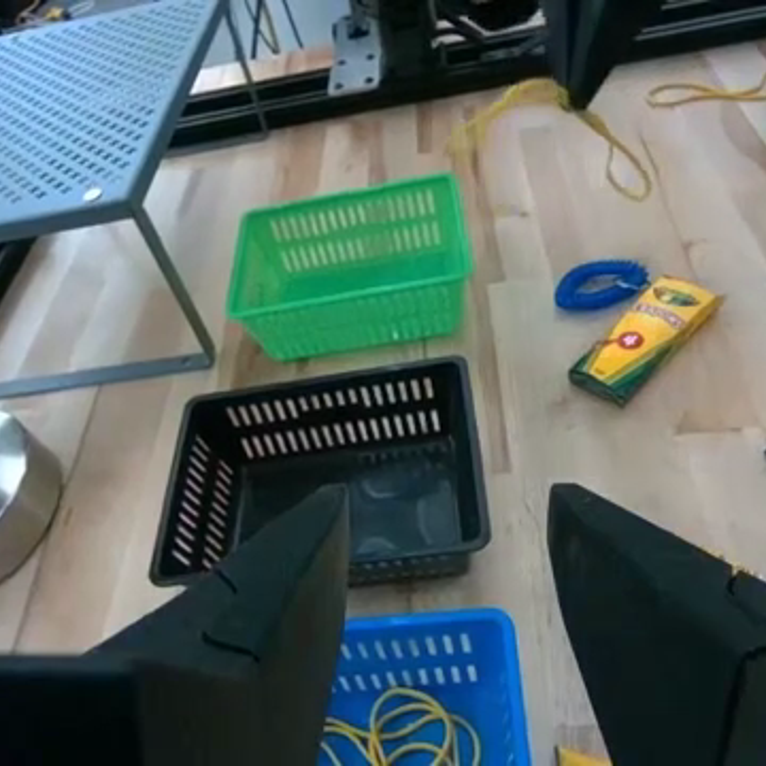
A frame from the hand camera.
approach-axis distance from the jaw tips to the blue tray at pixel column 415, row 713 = 13.3 centimeters.
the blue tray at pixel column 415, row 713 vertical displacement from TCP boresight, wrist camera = Down: 17.5 centimeters.
